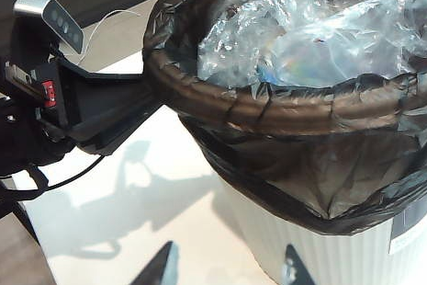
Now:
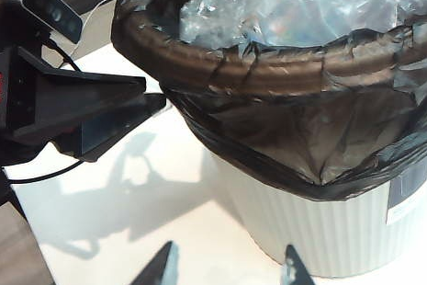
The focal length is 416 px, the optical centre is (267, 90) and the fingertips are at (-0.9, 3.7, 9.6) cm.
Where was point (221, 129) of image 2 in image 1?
[236, 159]
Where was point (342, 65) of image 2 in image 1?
[350, 109]
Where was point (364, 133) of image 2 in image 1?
[371, 171]
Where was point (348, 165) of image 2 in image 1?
[355, 200]
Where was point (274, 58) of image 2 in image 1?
[286, 100]
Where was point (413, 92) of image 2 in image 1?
[417, 136]
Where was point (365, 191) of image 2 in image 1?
[369, 227]
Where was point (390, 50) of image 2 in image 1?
[395, 96]
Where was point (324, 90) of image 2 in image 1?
[332, 131]
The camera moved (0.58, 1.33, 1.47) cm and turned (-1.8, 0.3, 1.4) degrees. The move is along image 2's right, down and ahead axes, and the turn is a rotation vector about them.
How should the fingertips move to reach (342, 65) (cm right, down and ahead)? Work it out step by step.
In image 1: (350, 109)
Lens distortion: small
With the camera's turn undone = (350, 109) rotated by (1.8, -0.3, -1.4) degrees = (348, 94)
Disparity in y = 94 - 65 = 29 px
Pixels from centre = 94 - 90 = 4 px
Depth = (focal length * move down - pixels from centre * move ahead) / disparity = (416 * 1.33 - 4 * 1.47) / 29 = (553.28 - 5.88) / 29 = 547.4 / 29 = 18.9 cm
Right of the camera = (x - centre x) * depth / focal length = (342 - 267) * 18.9 / 416 = 3.4 cm
Down from the camera = (y - centre y) * depth / focal length = (65 - 90) * 18.9 / 416 = -1.1 cm
From the fingertips = (right, down, depth) - fingertips = (3.4, -1.1, 18.9) - (-0.9, 3.7, 9.6) = (4.3, -4.8, 9.3) cm
Would closing now pinch that exact spot? no
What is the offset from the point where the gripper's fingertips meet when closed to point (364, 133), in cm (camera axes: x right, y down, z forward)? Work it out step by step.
In image 1: (371, 171)
Lens distortion: small
With the camera's turn undone = (371, 171) rotated by (1.8, -0.3, -1.4) degrees = (370, 155)
Disparity in y = 155 - 133 = 22 px
Pixels from centre = 155 - 90 = 65 px
Depth = (focal length * move down - pixels from centre * move ahead) / disparity = (416 * 1.33 - 65 * 1.47) / 22 = (553.28 - 95.55) / 22 = 457.73 / 22 = 20.8 cm
Right of the camera = (x - centre x) * depth / focal length = (364 - 267) * 20.8 / 416 = 4.9 cm
Down from the camera = (y - centre y) * depth / focal length = (133 - 90) * 20.8 / 416 = 2.1 cm
From the fingertips = (right, down, depth) - fingertips = (4.9, 2.1, 20.8) - (-0.9, 3.7, 9.6) = (5.8, -1.6, 11.2) cm
Would closing now pinch that exact spot? no
